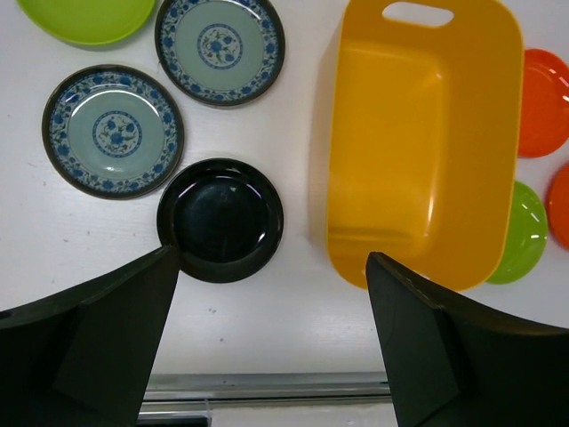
gap fingertips the patterned plate at (113, 128): 33.8 cm
the black plate at (220, 209) horizontal offset from tool tip: 7.4 cm left
fingertip advance needed to reach the black plate at (220, 209): 19.3 cm
